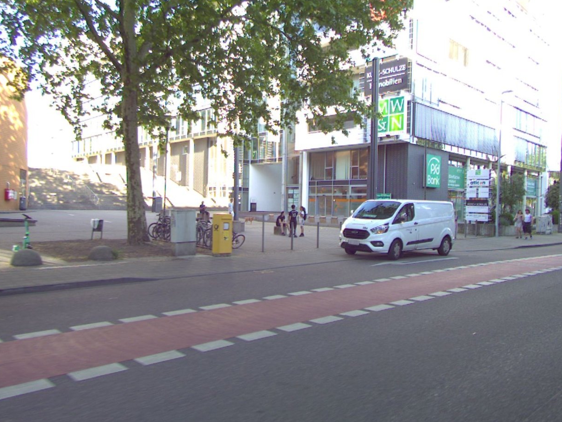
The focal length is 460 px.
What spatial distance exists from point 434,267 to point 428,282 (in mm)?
3004

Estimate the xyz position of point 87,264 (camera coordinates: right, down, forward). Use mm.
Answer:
(-4864, 1290, 11090)

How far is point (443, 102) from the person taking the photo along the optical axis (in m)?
40.8

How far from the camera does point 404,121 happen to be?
35.4 m

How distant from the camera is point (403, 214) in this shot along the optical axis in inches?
614

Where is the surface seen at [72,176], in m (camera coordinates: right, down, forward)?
(-24.22, -3.90, 51.29)

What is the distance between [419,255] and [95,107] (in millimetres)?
12844

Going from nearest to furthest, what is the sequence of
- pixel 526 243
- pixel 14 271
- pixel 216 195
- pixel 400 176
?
pixel 14 271
pixel 526 243
pixel 400 176
pixel 216 195

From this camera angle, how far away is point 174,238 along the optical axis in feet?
45.1

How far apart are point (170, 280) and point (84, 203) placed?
35468 millimetres

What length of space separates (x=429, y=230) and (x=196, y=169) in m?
44.8

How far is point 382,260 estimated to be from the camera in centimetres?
1476

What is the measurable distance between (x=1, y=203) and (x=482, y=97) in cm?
4350

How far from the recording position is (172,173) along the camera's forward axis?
61840 millimetres

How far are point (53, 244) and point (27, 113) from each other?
93.7 feet

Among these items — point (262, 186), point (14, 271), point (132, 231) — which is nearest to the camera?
point (14, 271)

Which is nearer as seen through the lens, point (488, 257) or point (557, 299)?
point (557, 299)

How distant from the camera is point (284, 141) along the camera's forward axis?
49.2m

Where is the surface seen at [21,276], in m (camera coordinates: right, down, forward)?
(-5.31, 1.29, 8.92)

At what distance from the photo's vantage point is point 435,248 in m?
19.7

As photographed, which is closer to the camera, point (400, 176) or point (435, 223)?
point (435, 223)

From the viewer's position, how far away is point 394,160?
38054mm

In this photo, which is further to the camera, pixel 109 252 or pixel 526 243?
pixel 526 243
